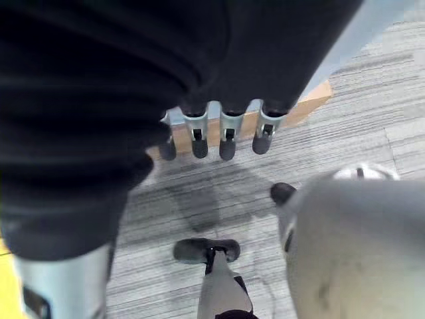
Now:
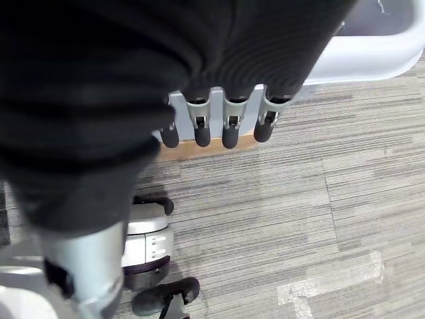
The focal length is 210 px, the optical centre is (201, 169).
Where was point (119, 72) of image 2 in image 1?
on the gripper
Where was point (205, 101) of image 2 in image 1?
on the gripper
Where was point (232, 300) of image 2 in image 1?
hidden
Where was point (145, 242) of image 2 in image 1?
moved
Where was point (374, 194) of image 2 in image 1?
out of view
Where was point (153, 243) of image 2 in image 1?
moved
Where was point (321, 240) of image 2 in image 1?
hidden
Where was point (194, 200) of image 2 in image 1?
[244, 183]
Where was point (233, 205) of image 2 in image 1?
hidden
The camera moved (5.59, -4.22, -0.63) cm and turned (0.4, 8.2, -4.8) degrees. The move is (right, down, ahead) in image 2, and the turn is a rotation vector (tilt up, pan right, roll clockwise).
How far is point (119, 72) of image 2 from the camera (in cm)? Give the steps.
In image 1: it moves with the camera, so can't triangulate
Estimated depth ≈ 5.4 cm
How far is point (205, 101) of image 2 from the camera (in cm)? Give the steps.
In image 1: it moves with the camera, so can't triangulate
Estimated depth ≈ 15.1 cm
